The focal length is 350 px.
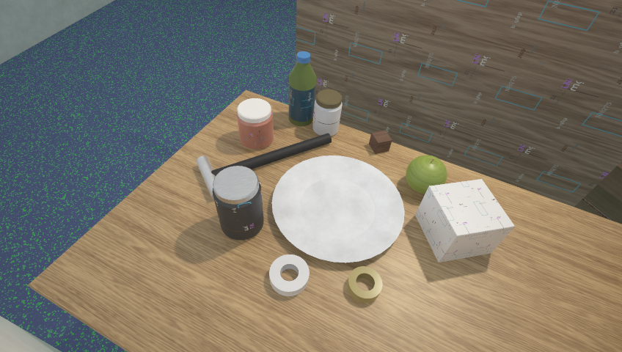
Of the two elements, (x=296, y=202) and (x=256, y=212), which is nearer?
(x=256, y=212)

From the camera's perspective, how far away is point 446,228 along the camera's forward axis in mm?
604

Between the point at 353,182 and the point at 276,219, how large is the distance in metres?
0.20

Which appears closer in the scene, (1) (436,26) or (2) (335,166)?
(2) (335,166)

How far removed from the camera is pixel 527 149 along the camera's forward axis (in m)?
1.05

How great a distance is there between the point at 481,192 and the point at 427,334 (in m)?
0.27

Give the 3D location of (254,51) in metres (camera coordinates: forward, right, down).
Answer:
(2.721, -0.447, -0.978)

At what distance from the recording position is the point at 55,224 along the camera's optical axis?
5.261 feet

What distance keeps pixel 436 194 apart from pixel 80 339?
139.1cm

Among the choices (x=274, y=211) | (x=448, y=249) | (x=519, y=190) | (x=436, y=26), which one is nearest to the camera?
(x=448, y=249)

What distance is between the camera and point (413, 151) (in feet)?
2.76

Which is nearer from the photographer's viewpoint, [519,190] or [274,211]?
[274,211]

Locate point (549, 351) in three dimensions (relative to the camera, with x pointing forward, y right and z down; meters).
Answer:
(0.551, 0.380, 0.280)

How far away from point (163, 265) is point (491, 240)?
1.914 feet

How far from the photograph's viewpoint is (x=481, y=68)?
0.96 m

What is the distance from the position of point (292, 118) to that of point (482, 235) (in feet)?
1.66

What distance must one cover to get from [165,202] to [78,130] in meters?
1.73

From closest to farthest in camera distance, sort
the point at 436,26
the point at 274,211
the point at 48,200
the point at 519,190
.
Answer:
1. the point at 274,211
2. the point at 519,190
3. the point at 436,26
4. the point at 48,200

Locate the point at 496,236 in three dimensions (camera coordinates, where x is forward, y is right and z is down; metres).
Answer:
(0.610, 0.326, 0.107)

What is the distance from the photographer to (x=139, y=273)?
1.965 feet

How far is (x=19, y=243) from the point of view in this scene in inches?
60.16

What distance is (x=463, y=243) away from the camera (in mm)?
601

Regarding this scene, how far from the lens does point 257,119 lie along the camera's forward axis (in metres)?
0.75
